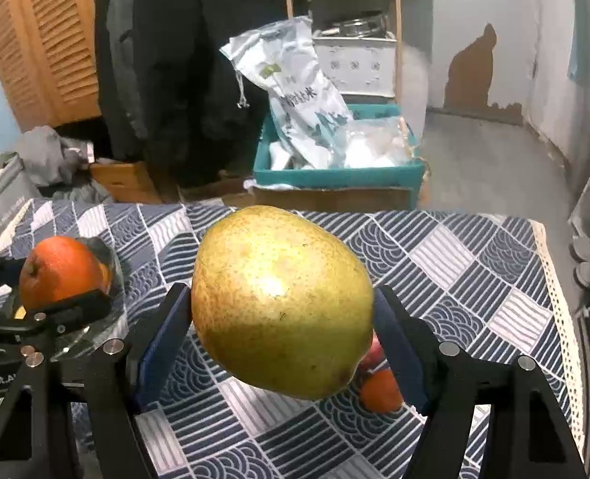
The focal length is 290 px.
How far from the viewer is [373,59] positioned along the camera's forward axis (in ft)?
2.08

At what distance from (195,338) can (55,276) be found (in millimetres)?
231

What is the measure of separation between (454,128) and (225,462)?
164.9 cm

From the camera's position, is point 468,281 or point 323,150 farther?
point 323,150

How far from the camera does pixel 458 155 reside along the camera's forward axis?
3.873ft

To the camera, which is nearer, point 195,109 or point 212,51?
point 212,51

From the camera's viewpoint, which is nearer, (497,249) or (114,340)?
(114,340)

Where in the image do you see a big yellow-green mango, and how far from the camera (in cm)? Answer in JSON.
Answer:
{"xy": [281, 303], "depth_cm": 9.5}

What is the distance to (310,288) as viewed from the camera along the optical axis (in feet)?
0.32

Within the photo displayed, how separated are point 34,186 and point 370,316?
0.94 m

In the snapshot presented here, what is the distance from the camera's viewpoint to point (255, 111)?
2.174 feet

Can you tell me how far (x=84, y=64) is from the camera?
0.61 meters

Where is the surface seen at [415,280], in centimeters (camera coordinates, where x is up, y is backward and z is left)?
(-5.7, -36.4, -16.0)

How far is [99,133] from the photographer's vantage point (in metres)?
0.95

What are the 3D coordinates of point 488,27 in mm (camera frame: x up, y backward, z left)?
(1072, -983, -1051)

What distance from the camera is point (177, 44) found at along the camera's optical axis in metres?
0.50

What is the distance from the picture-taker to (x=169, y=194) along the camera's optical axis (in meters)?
1.02

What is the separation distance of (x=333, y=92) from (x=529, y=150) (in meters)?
1.29
